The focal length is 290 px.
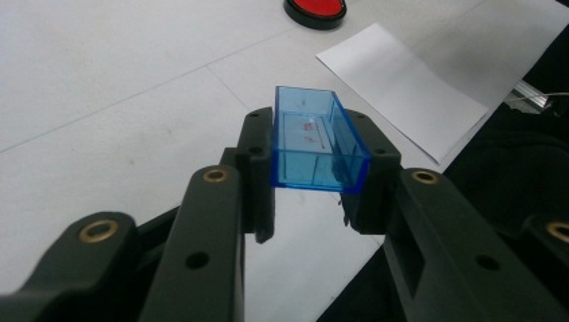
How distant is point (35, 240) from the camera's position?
0.155 meters

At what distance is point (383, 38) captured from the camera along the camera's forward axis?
31.9 cm

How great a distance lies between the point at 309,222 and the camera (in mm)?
193

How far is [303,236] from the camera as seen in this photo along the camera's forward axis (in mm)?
187

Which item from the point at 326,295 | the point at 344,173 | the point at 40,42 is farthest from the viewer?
the point at 40,42

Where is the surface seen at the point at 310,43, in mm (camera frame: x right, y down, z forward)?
(28, -117, 289)

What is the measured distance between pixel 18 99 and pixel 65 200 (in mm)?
86

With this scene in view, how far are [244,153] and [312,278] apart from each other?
120 millimetres

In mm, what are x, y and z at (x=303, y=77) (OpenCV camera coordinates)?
(19, -75, 263)

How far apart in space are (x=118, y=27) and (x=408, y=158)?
27.0 centimetres

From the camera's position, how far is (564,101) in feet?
2.464

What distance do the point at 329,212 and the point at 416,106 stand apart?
0.148m

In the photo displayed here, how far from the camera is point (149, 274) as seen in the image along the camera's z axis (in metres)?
0.061

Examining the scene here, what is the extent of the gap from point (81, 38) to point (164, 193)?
6.20 inches

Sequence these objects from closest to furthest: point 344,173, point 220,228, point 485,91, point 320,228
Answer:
point 220,228 → point 344,173 → point 320,228 → point 485,91

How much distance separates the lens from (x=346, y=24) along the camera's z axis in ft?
1.044

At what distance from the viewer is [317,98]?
0.130 m

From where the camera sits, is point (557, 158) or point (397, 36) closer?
point (557, 158)

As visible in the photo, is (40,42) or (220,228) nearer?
(220,228)

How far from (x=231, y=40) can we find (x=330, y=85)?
10.0 cm

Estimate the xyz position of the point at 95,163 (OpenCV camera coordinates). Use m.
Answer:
(-0.119, 0.002, 0.183)

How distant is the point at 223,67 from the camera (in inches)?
9.79

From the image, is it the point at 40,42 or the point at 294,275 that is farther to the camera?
the point at 40,42
